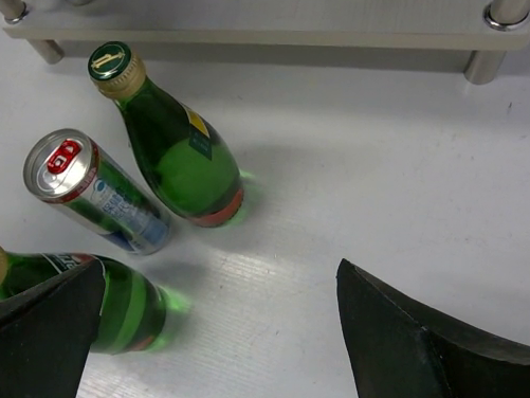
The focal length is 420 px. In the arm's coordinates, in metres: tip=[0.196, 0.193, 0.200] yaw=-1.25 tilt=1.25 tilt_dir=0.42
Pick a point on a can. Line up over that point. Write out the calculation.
Can: pixel (70, 175)
Going straight down, the gripper lands at: (295, 330)
Gap right in the picture ≈ -0.120 m
Gap up in the picture ≈ 0.084 m
Picture right, in the arm's axes = (cos(yaw), sin(yaw)) = (cos(-1.25), sin(-1.25)) = (0.315, -0.949)
Picture up, in the arm's axes = (-sin(yaw), cos(yaw)) = (0.949, 0.315)
Move = gap right × picture right + gap up × picture up = -0.120 × (0.315, -0.949) + 0.084 × (0.949, 0.315) = (0.042, 0.140) m
Goal = tip + move = (0.196, 0.193) + (0.042, 0.140) = (0.238, 0.333) m
Length of the move = √(0.042² + 0.140²) = 0.146 m
Lined up before moving (within 0.02 m)? 0.146 ≥ 0.02, so no
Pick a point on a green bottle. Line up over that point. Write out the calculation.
Green bottle: pixel (185, 160)
Going straight down, the gripper lands at: (295, 330)
Gap right in the picture ≈ -0.051 m
Gap up in the picture ≈ 0.097 m
Picture right, in the arm's axes = (cos(yaw), sin(yaw)) = (cos(-1.25), sin(-1.25)) = (0.315, -0.949)
Picture up, in the arm's axes = (-sin(yaw), cos(yaw)) = (0.949, 0.315)
Move = gap right × picture right + gap up × picture up = -0.051 × (0.315, -0.949) + 0.097 × (0.949, 0.315) = (0.076, 0.079) m
Goal = tip + move = (0.196, 0.193) + (0.076, 0.079) = (0.272, 0.272) m
Length of the move = √(0.076² + 0.079²) = 0.110 m
Lined up before moving (within 0.02 m)? 0.110 ≥ 0.02, so no
